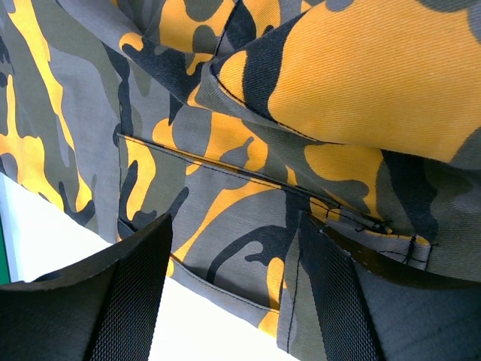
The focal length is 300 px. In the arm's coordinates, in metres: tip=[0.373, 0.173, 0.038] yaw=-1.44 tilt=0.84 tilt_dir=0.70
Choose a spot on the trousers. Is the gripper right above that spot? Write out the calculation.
Trousers: at (248, 150)
Where the gripper would land: (259, 209)
Gap right in the image ≈ -0.008 m
Gap up in the image ≈ 0.034 m
Image right, in the arm's axes = (cos(yaw), sin(yaw)) = (cos(-1.44), sin(-1.44)) = (0.130, -0.991)
Image up, in the arm's axes = (-sin(yaw), cos(yaw)) = (0.991, 0.130)
Move = gap right × image right + gap up × image up = -0.008 × (0.130, -0.991) + 0.034 × (0.991, 0.130) = (0.033, 0.012) m
New position = tip + move = (0.373, 0.173) + (0.033, 0.012) = (0.406, 0.185) m
Distance to move = √(0.033² + 0.012²) = 0.035 m
Lined up (within 0.02 m)? 0.035 ≥ 0.02, so no
